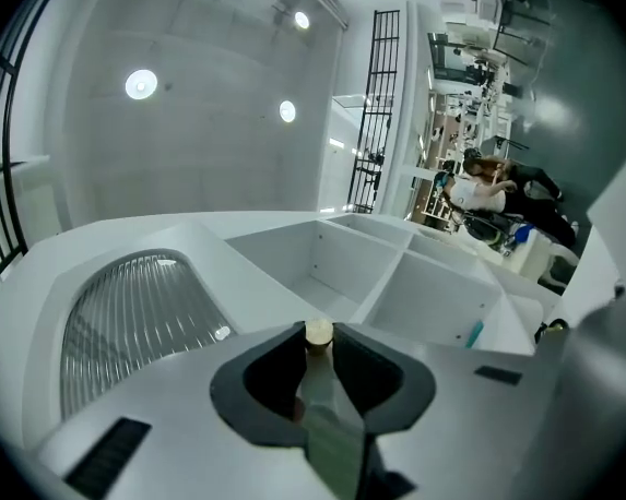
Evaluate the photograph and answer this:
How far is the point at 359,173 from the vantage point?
492.9cm

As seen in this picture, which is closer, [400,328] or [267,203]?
[400,328]

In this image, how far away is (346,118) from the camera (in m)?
4.894

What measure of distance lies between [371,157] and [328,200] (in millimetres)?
2183

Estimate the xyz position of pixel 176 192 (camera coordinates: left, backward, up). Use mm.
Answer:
(3356, -3255, 1362)

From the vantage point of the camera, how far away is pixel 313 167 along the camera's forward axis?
547.3cm

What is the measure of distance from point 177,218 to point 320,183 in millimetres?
5163

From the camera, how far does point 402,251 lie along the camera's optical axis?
1.428 ft

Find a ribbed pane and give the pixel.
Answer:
(132, 309)

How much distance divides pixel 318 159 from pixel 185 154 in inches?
162.35

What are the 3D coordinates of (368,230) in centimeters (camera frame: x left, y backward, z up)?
(-26.9, -76.8, 9.1)

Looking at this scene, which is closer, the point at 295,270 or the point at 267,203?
the point at 295,270

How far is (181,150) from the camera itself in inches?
115.38

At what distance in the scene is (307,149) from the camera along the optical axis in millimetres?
5104

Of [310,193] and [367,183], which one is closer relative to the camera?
[367,183]

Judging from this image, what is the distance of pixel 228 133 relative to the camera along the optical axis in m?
3.525

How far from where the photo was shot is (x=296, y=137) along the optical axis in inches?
188.31

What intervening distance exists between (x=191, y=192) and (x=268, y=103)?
11.088 feet

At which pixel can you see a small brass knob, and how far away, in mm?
[316,333], 104 mm
